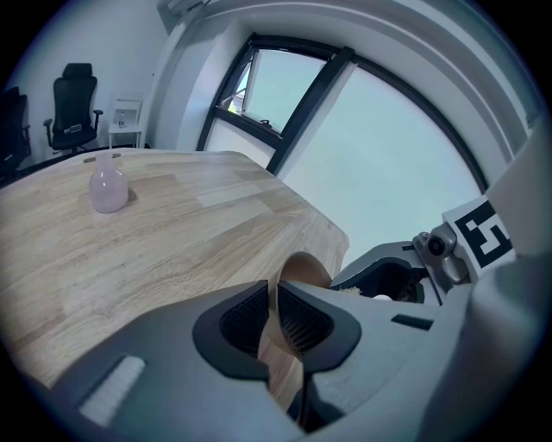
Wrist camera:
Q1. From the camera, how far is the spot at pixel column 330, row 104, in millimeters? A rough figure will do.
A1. 703

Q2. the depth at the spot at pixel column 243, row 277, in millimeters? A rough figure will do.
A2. 203

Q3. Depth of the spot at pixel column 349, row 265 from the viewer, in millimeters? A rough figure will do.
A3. 130

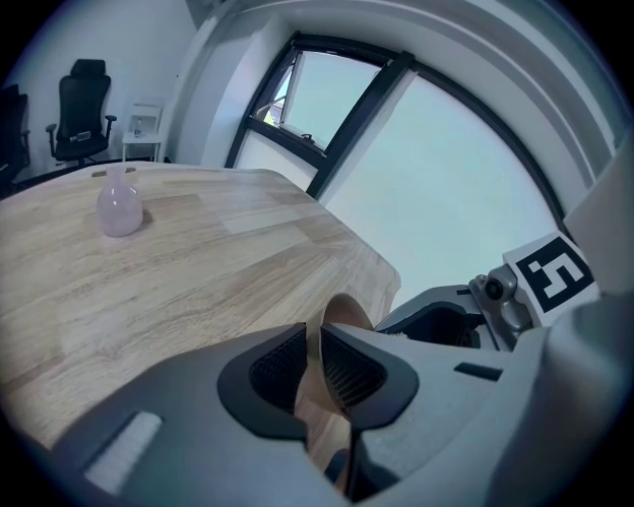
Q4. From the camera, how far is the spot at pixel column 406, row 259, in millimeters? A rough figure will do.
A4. 905

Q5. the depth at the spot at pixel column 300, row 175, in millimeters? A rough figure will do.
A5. 1021

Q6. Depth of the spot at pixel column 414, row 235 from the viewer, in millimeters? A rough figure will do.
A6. 842

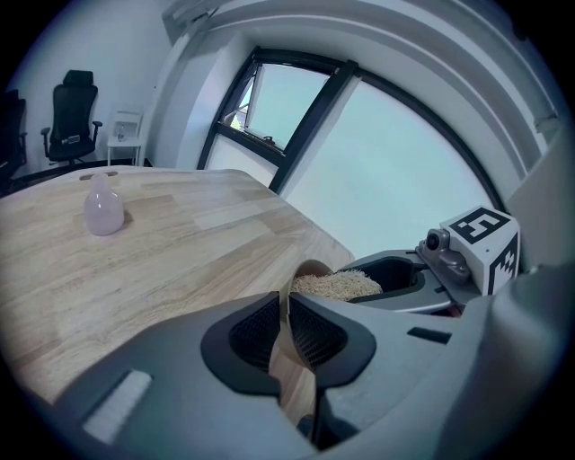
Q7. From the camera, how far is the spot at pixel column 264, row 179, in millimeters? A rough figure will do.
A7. 1075

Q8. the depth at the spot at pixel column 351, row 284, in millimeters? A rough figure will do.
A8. 115

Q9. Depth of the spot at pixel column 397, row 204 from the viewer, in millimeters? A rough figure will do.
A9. 749

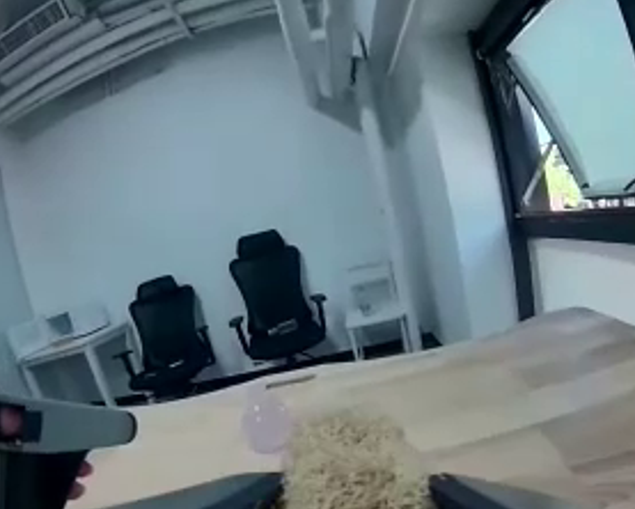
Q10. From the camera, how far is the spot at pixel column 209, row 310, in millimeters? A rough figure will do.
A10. 2660

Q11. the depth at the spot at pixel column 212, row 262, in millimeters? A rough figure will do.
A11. 2661

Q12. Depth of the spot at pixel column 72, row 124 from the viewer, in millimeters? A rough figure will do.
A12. 2729

